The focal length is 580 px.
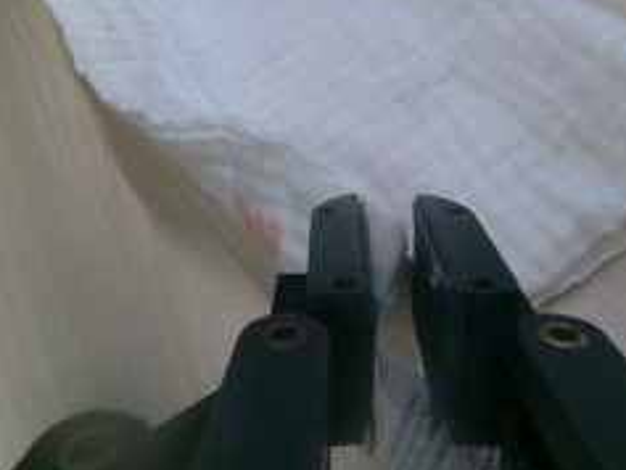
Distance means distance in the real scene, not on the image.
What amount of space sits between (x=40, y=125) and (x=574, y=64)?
181 mm

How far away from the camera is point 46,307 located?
17.0 cm

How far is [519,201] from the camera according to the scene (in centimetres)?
13.8

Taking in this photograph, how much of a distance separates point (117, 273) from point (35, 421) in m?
0.043

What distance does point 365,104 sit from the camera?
0.572 ft

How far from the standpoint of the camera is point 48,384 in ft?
0.518

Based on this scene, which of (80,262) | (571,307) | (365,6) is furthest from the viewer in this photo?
(365,6)

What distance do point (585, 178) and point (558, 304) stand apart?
0.113 feet

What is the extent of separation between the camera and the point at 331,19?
19.6 cm

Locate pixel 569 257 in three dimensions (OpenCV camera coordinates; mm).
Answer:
(55, 5, 121)

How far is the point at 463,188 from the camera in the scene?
0.488 feet

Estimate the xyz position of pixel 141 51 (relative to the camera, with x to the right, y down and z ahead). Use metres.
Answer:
(-0.061, -0.065, 0.204)

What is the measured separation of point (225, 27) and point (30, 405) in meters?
0.137

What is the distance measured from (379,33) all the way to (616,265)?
10.6 centimetres

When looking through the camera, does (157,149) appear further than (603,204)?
Yes

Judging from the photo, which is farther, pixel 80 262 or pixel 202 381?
pixel 80 262

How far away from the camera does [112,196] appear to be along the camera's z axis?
185mm

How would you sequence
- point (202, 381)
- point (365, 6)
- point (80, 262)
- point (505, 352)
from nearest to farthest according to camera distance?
point (505, 352), point (202, 381), point (80, 262), point (365, 6)

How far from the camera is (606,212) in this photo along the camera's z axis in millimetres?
125

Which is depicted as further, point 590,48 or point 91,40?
point 91,40

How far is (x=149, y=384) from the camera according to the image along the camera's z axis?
15.1 centimetres

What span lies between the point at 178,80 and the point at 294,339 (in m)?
0.145

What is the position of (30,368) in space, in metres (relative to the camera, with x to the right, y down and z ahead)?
(-0.077, 0.036, 0.162)
